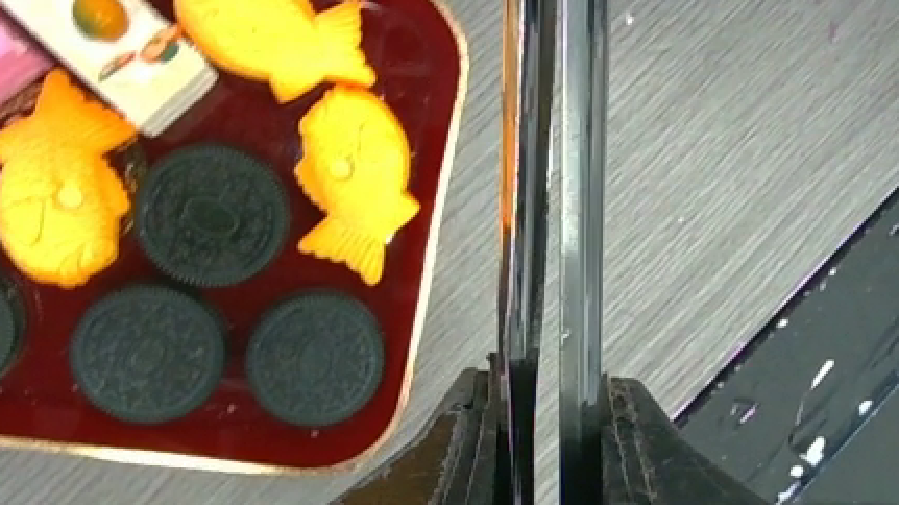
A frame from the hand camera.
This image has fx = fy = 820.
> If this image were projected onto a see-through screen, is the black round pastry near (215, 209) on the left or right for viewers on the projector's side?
Left.
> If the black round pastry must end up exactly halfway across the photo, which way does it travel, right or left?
Right.
